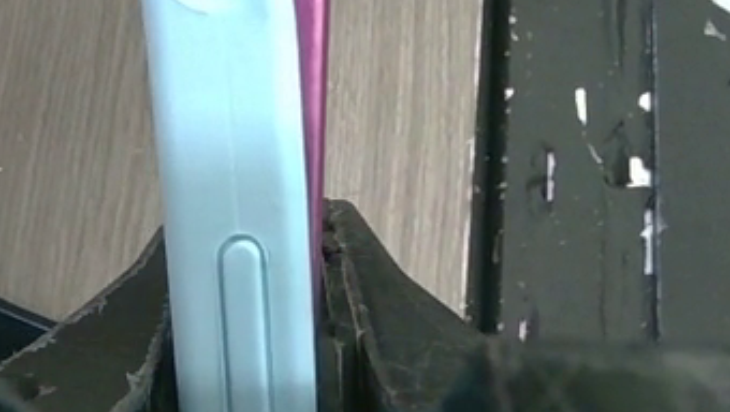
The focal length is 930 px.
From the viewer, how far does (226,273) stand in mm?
74

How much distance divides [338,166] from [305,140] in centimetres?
26.4

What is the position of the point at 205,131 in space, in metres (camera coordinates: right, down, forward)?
(-0.013, -0.006, 0.072)

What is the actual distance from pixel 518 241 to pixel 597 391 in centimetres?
32.3

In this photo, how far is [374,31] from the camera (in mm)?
359

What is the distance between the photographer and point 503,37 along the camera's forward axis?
37.3cm

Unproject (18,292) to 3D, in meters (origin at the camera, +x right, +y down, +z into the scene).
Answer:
(-0.119, 0.030, 0.314)

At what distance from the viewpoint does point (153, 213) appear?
32.9 centimetres

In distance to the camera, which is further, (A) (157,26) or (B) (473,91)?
(B) (473,91)

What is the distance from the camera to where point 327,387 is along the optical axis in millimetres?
75

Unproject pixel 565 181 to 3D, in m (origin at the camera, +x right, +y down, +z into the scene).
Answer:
(0.076, -0.010, 0.364)

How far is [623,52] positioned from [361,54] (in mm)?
108

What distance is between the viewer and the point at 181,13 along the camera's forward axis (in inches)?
2.75

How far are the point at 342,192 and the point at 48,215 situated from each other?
0.106 meters

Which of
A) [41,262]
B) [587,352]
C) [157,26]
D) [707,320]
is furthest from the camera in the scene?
[707,320]

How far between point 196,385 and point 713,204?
33.0 cm

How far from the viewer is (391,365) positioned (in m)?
0.081

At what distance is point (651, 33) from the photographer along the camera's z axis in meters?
0.381

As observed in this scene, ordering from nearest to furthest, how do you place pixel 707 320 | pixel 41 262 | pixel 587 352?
pixel 587 352 < pixel 41 262 < pixel 707 320

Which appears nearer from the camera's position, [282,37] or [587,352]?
[587,352]

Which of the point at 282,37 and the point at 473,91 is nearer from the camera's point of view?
the point at 282,37

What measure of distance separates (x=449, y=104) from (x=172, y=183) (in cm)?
29.4

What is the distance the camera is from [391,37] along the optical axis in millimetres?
360
